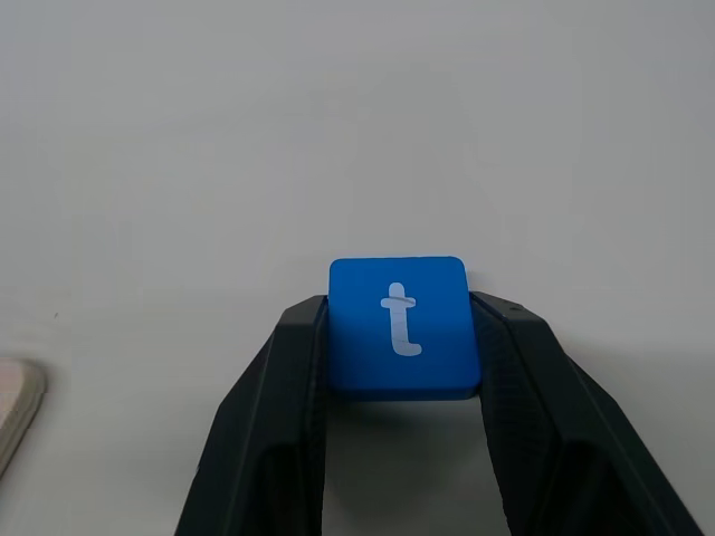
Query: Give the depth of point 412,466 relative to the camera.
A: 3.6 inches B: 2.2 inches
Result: A: 3.6 inches
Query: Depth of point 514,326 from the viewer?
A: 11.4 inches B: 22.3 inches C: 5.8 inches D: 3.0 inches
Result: D: 3.0 inches
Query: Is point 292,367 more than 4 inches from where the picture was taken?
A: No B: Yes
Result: A: No
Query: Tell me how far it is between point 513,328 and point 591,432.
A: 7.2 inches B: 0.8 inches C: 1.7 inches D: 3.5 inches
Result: B: 0.8 inches
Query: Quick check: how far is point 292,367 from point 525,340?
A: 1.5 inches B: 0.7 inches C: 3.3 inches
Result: A: 1.5 inches
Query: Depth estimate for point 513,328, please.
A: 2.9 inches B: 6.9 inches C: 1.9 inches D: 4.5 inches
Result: A: 2.9 inches
